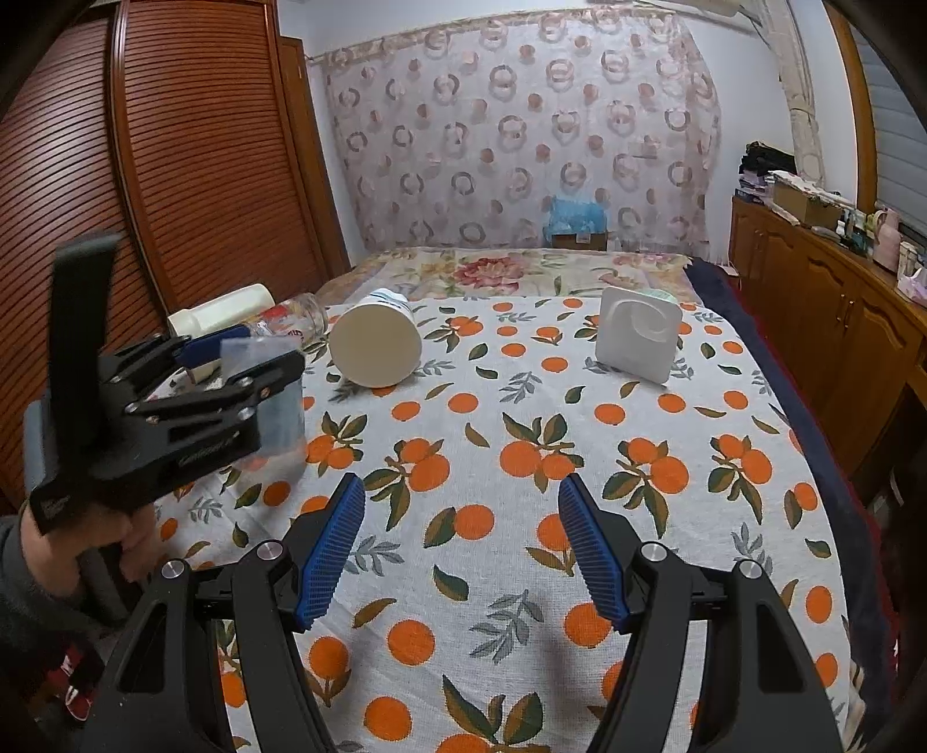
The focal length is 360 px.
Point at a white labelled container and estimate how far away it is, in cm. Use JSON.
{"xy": [375, 343], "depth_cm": 26.2}
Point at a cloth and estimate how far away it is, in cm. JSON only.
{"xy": [416, 273], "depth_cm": 127.3}
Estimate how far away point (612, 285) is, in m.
1.014
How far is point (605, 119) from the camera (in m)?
1.398
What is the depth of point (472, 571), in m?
0.153
